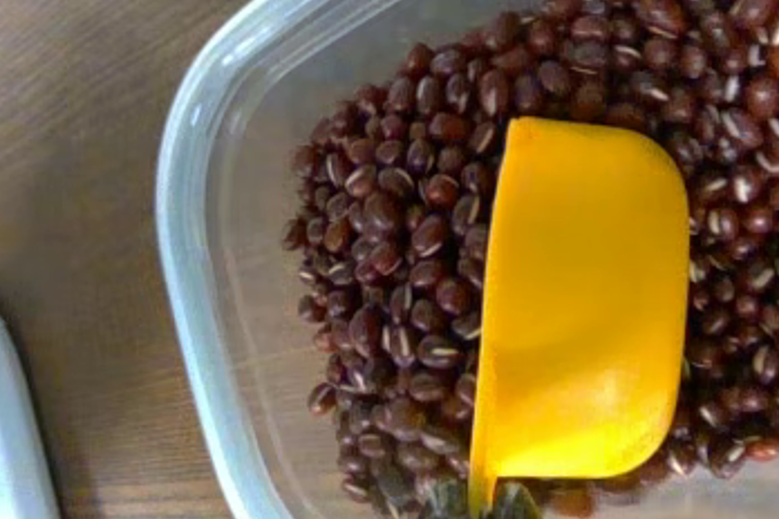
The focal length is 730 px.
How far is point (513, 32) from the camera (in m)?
0.13
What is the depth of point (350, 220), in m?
0.15
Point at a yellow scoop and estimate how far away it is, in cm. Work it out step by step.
Location: (583, 289)
Edges: (571, 478), (598, 125)
Size in the image = sqrt((598 - 571)**2 + (478 - 125)**2) = 354 px
Real size ~ 5.4 cm
Depth = focal length * real size / size in the image = 730 * 5.4 / 354 = 11.1 cm
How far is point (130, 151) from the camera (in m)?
0.26
